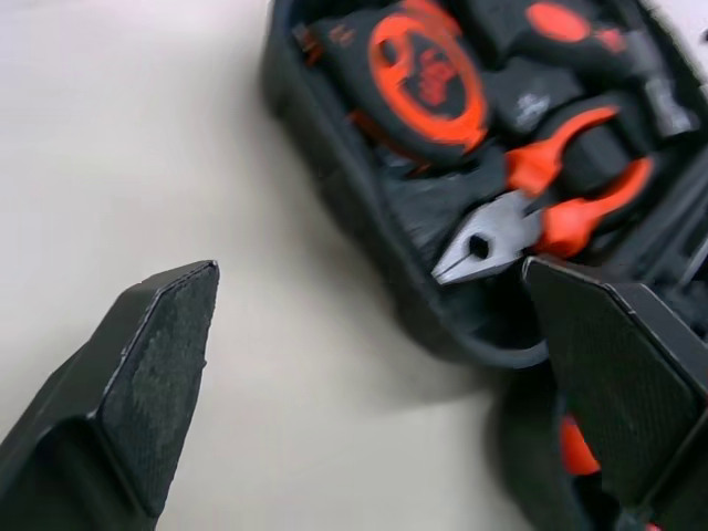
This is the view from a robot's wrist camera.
depth at point (503, 39) ... 174 millimetres
point (139, 439) vs point (433, 56) nearer camera ... Point (139, 439)
point (354, 313) distance from viewpoint ... 148 millimetres
point (277, 246) vs point (587, 382) farther ... Point (277, 246)
point (347, 170) depth value ... 137 millimetres
point (139, 439)–point (587, 382) distance ... 72 millimetres
distance point (503, 39) to point (347, 170) ... 95 millimetres
